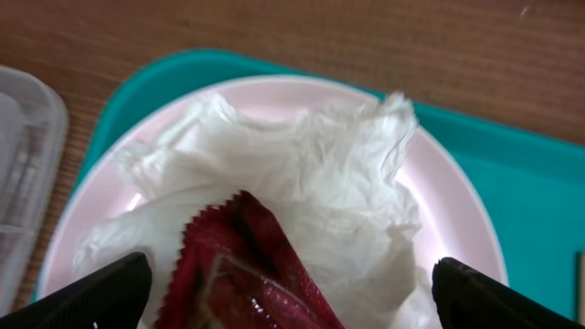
What is the current distance between the fingertips and the teal tray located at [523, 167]? Give it in m.
Roughly 0.151 m.
If I wanted my jaws lined up with the red wrapper, how far would I slide sideways? Give it in m.
0.014 m left.
